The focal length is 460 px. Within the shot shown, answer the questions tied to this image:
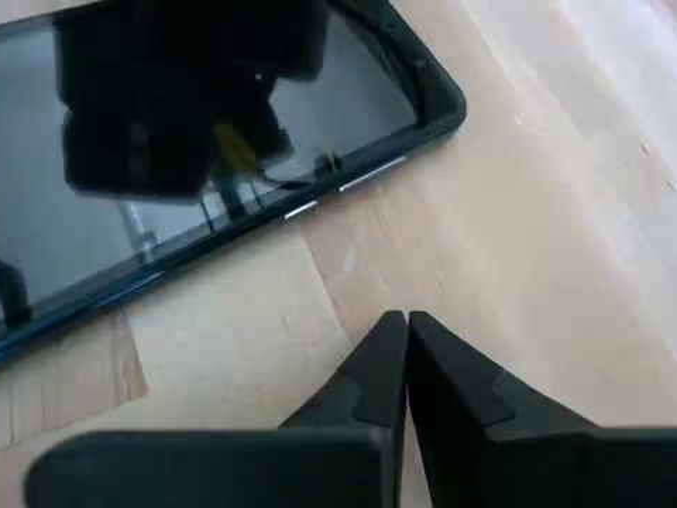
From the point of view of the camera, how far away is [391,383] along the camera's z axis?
0.227 feet

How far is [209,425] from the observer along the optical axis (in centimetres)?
9.3

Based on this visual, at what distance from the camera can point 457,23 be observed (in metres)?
0.153

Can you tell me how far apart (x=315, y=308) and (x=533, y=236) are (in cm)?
6.7

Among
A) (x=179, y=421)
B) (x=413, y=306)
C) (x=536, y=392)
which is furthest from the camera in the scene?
(x=413, y=306)

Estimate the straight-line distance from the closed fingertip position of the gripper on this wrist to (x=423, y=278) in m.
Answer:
0.017

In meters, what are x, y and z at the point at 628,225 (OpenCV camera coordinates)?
(0.090, -0.009, 0.138)

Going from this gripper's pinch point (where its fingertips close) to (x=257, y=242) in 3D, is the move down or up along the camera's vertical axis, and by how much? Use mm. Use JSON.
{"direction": "up", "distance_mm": 22}

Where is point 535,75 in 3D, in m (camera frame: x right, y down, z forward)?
(0.066, -0.060, 0.152)

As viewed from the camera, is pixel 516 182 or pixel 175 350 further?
pixel 516 182

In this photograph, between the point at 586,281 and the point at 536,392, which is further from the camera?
the point at 586,281

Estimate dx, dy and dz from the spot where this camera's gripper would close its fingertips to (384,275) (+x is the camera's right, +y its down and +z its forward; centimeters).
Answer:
(-0.5, -1.4, 0.6)

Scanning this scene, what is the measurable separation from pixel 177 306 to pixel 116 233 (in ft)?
0.066

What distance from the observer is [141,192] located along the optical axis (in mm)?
105

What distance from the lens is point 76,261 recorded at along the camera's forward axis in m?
0.097

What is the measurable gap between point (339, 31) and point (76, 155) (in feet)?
0.256

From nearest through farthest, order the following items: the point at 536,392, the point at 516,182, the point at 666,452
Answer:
1. the point at 666,452
2. the point at 536,392
3. the point at 516,182

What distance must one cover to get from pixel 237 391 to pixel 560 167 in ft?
0.375

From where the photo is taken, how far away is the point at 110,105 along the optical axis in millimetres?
112

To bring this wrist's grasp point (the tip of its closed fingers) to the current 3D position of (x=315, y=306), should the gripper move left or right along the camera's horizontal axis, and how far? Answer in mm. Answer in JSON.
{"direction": "left", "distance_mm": 22}

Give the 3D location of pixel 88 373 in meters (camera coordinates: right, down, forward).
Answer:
(-0.050, 0.024, 0.094)

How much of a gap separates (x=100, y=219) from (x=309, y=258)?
0.150 feet

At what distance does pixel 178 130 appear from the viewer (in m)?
0.113

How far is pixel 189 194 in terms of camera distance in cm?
10.7

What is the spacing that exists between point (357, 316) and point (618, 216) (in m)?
0.091

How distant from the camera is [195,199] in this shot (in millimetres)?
107

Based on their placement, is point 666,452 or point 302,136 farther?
point 302,136
